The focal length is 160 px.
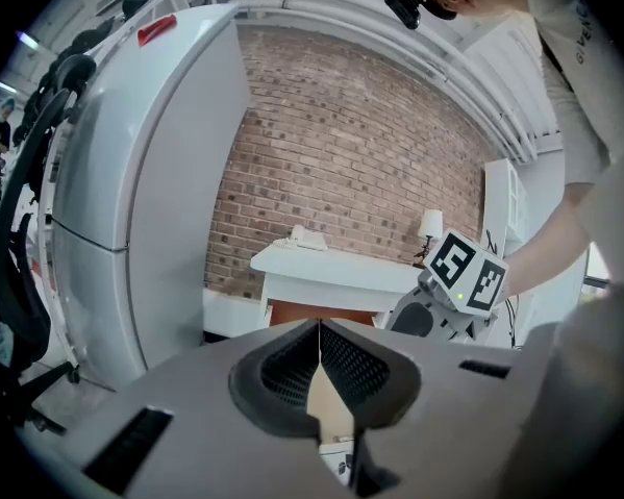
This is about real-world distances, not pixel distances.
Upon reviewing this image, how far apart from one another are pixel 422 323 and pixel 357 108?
1199 millimetres

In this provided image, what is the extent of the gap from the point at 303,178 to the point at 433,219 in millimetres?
819

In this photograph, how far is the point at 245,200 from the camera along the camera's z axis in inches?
31.23

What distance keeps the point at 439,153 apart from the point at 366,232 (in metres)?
0.950

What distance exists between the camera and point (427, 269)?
185mm

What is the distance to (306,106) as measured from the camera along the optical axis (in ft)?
2.465

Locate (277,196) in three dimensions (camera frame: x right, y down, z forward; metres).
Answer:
(-0.187, -0.287, 0.815)

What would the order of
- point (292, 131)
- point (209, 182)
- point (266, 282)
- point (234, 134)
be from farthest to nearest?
point (292, 131) > point (234, 134) > point (209, 182) > point (266, 282)

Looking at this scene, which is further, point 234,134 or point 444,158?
point 444,158

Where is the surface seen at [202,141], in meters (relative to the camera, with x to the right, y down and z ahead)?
(-0.406, -0.395, 0.441)

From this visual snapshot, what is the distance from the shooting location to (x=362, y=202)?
88.5 cm

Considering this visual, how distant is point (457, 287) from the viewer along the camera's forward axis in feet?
0.423

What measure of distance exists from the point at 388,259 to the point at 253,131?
1.133 m

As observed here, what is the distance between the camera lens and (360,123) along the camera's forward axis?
0.809 meters

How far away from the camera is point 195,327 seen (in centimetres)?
70.9

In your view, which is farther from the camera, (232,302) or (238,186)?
(232,302)

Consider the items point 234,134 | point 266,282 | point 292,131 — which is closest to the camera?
point 266,282

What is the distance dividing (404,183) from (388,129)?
395 mm

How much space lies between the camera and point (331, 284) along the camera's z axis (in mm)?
338

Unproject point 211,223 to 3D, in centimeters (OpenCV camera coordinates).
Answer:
(-55.3, -14.0, 78.3)

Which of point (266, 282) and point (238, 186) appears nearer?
point (266, 282)

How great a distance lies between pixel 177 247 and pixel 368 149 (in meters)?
1.105

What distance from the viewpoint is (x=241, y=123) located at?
71.9cm
